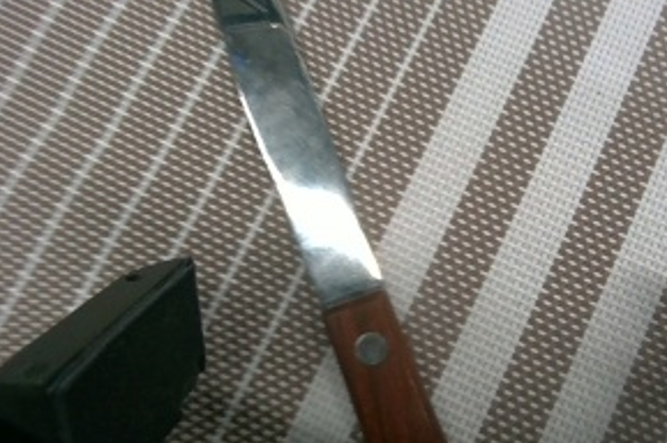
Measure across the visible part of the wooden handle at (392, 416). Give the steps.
Physical span ~ 1.4 cm
Endpoints: (361, 428), (428, 403)
Span in the image = sqrt((428 - 361)**2 + (428 - 403)**2) = 72 px
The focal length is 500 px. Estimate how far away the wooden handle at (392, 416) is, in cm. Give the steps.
Depth = focal length * physical span / span in the image = 500 * 1.4 / 72 = 9.7 cm
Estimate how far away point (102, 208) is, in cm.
10.5
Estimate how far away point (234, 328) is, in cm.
10.1
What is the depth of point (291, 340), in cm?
10.1
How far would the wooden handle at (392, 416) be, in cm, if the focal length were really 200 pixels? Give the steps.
Depth = focal length * physical span / span in the image = 200 * 1.4 / 72 = 3.9 cm
